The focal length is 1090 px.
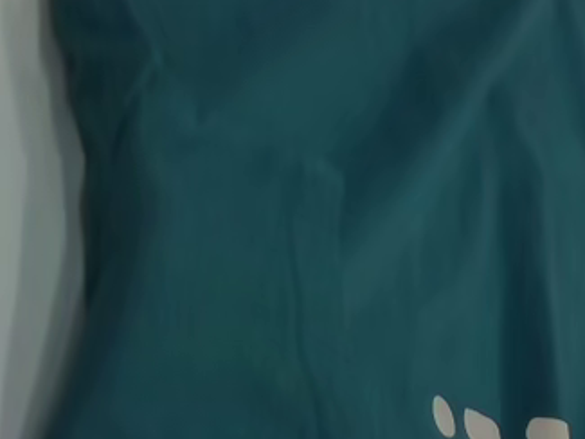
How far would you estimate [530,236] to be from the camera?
0.431 meters

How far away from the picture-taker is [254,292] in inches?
10.65

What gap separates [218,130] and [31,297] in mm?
67

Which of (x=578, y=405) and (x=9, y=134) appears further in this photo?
(x=578, y=405)

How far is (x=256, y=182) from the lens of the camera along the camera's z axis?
0.905 feet

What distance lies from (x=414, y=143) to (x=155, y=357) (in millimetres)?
163

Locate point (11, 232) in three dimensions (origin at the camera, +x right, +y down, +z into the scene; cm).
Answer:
(-5.7, 0.3, 22.2)

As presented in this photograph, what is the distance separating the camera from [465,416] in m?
0.363

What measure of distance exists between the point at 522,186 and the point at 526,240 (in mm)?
24

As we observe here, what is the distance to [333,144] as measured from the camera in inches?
12.96

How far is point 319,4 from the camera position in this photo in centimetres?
35.1

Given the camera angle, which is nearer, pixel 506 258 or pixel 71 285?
pixel 71 285

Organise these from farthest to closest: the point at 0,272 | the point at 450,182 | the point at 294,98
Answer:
the point at 450,182, the point at 294,98, the point at 0,272

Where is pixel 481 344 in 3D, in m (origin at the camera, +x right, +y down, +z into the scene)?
(0.066, 0.044, 0.386)

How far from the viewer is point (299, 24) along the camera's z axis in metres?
0.336

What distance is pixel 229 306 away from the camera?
260 mm

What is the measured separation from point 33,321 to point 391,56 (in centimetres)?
19.7

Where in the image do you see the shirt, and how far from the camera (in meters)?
(384,225), 0.337 meters
